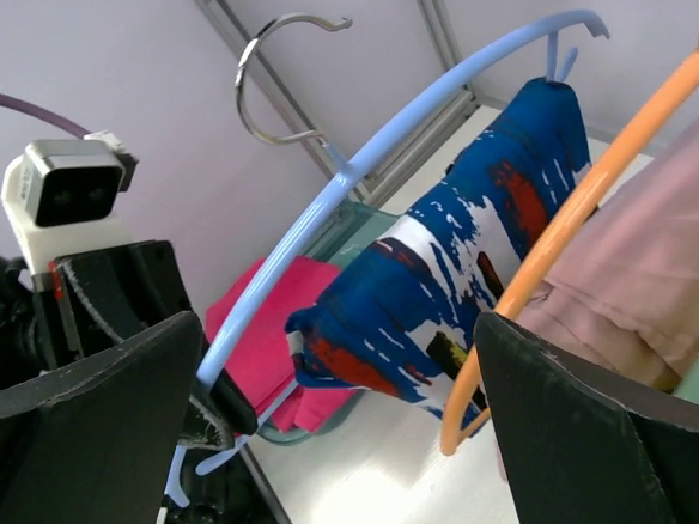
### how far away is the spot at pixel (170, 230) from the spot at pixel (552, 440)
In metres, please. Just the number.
0.704

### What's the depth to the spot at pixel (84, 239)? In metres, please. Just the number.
0.255

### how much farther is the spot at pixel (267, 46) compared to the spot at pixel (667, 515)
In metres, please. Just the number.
0.609

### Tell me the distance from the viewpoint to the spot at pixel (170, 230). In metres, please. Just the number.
0.720

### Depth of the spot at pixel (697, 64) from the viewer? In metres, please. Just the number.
0.192

